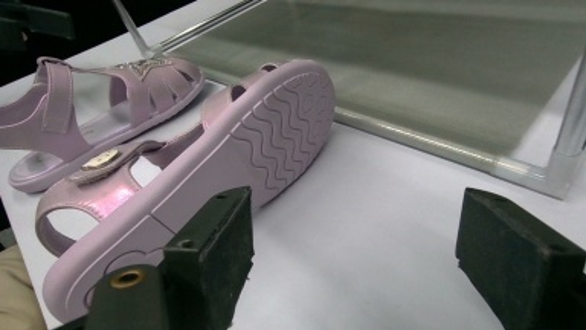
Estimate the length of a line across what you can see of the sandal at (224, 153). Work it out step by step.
Actual size: about 16.8 cm
Opposite edges: (56, 256), (332, 87)
Size in pixels = sqrt((332 - 56)^2 + (256 - 87)^2) = 324 px
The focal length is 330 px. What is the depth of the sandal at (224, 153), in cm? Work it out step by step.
Distance from the camera = focal length * actual size / size in pixels = 330 * 16.8 / 324 = 17.1 cm
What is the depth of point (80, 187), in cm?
14.8
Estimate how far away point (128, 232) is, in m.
0.135
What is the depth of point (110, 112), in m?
0.319
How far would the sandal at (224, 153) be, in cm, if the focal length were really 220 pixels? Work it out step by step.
Distance from the camera = focal length * actual size / size in pixels = 220 * 16.8 / 324 = 11.4 cm
